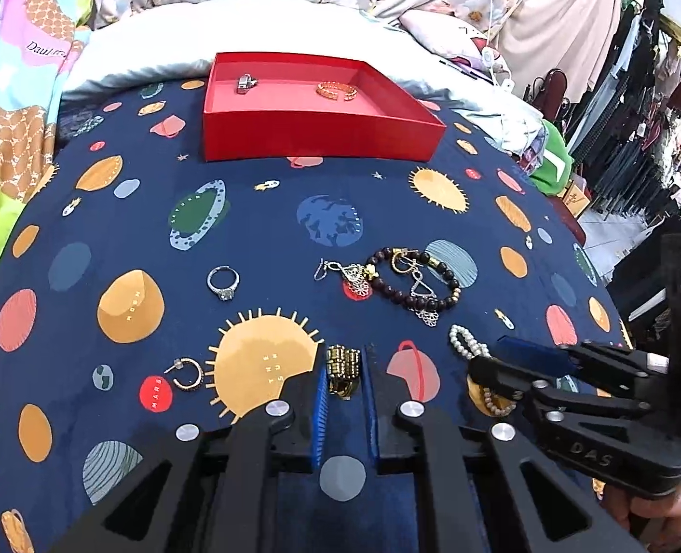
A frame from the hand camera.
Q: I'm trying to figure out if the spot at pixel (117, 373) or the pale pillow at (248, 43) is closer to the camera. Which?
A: The spot at pixel (117, 373).
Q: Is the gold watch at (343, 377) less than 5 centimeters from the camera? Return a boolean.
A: False
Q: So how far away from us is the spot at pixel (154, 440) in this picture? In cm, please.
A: About 10.9 centimeters.
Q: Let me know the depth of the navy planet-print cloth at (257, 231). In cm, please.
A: About 20.0 centimeters.
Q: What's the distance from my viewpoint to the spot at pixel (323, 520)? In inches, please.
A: About 4.3 inches.
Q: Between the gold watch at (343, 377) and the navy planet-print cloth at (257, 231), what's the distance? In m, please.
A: About 0.124 meters.
